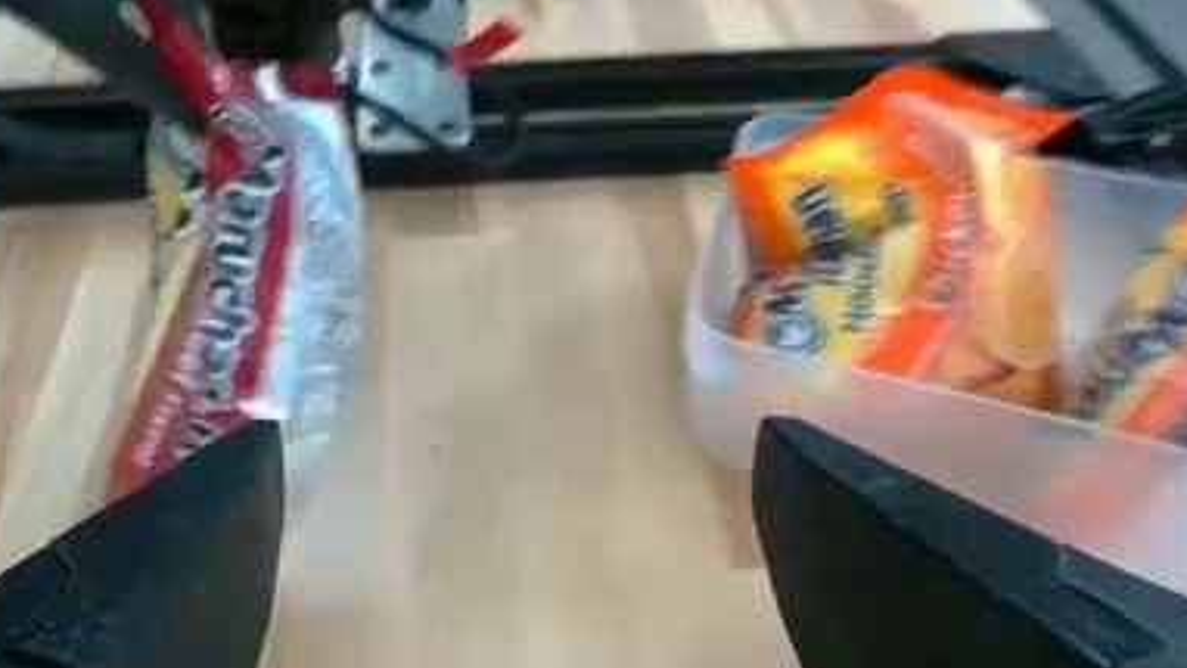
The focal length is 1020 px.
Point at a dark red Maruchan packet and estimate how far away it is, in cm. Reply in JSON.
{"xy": [256, 197], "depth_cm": 20.2}
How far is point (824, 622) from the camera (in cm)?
9.2
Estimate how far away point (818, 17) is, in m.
0.547
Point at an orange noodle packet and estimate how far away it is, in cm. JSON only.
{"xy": [893, 200], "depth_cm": 32.9}
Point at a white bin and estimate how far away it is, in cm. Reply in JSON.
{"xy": [1176, 511], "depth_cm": 29.0}
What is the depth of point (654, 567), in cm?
31.7
